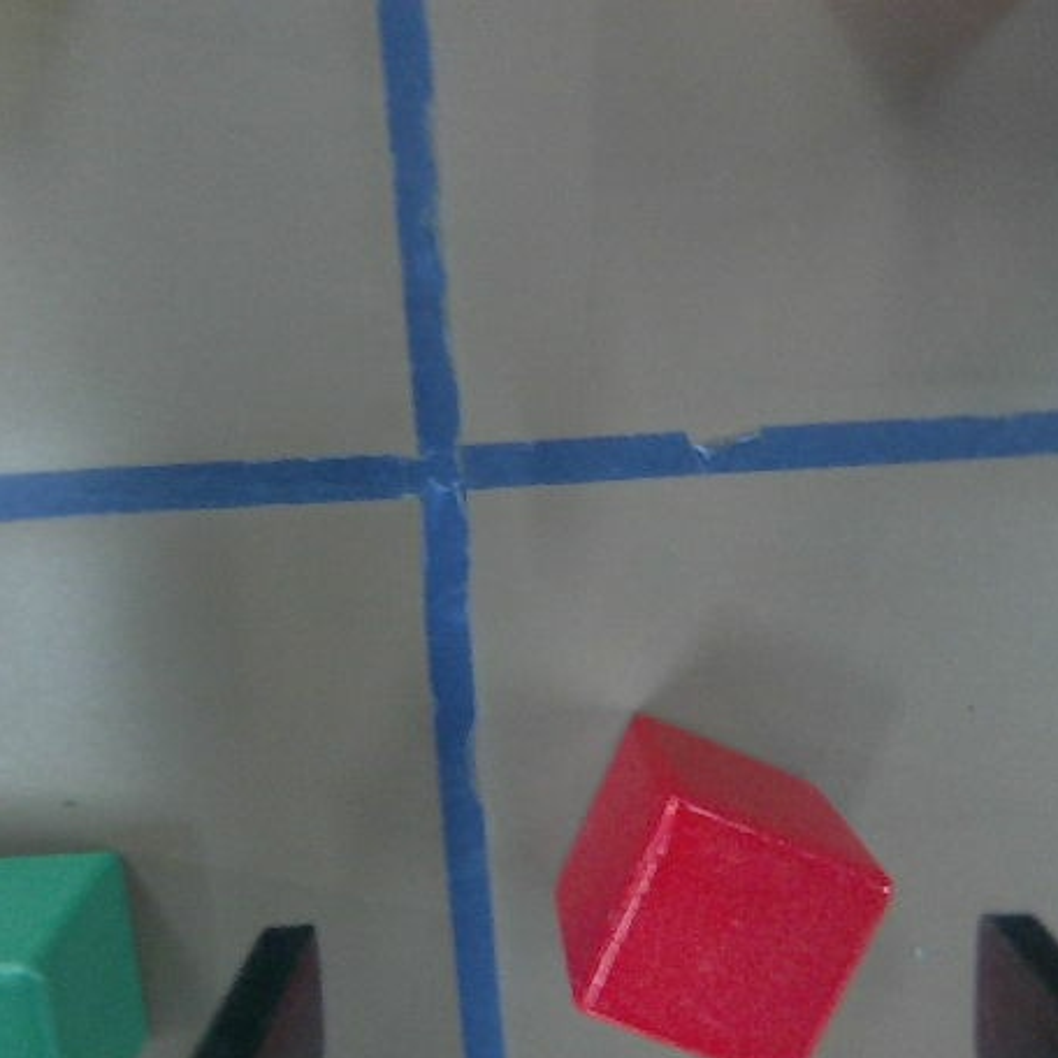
Can you estimate how wide the red block at <722, 899> actually is? Roughly is fine.

Roughly 0.06 m

What's the distance to the red block at <722, 899> from the camera position? Roughly is fine.

Roughly 0.21 m

